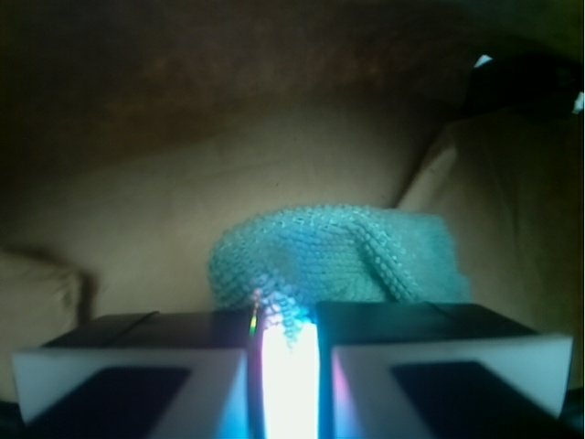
lens-to-point (x=29, y=313) distance: 6.8 cm
